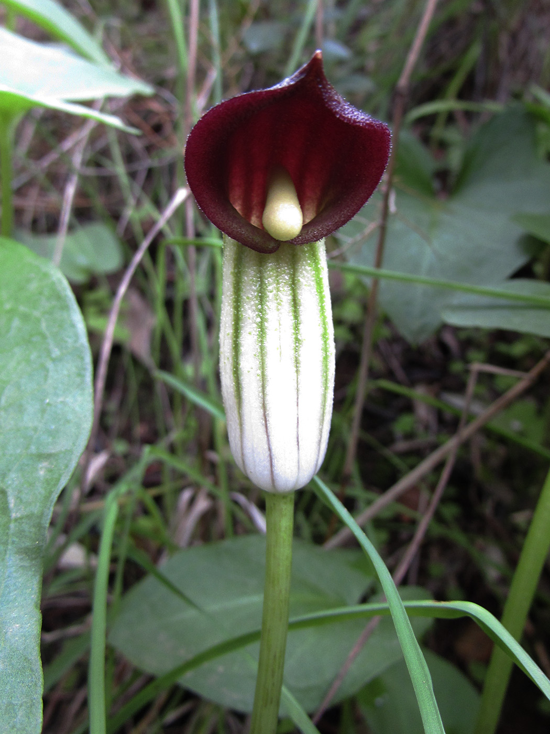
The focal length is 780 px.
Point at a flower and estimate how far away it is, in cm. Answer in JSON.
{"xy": [276, 279], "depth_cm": 12.4}
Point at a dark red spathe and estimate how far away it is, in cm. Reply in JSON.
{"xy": [292, 143], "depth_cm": 12.2}
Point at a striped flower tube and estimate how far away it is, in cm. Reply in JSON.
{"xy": [277, 362], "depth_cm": 12.3}
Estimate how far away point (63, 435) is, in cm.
13.4
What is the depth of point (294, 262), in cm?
12.5
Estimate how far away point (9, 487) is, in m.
0.129
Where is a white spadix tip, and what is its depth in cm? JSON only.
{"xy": [282, 207], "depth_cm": 11.8}
